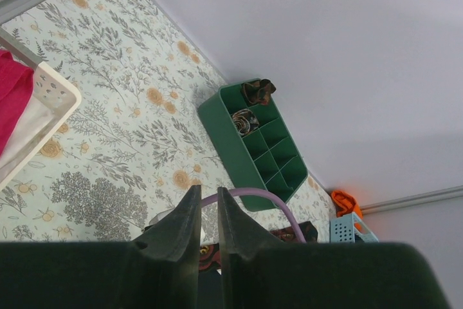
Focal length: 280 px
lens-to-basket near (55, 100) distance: 37cm
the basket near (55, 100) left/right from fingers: left: 21cm
